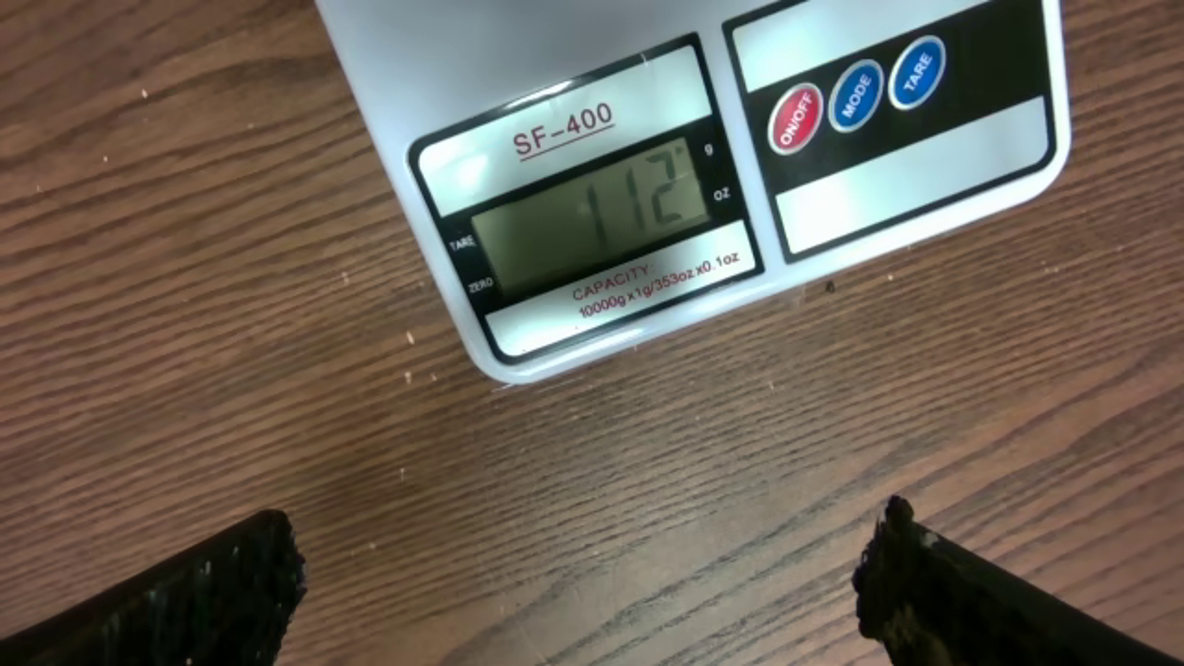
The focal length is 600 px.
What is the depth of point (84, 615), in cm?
6.2
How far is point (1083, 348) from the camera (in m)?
0.167
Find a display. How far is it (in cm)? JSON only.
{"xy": [578, 224], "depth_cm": 13.8}
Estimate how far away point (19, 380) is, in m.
0.159
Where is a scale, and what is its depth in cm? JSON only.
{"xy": [659, 156], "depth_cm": 13.5}
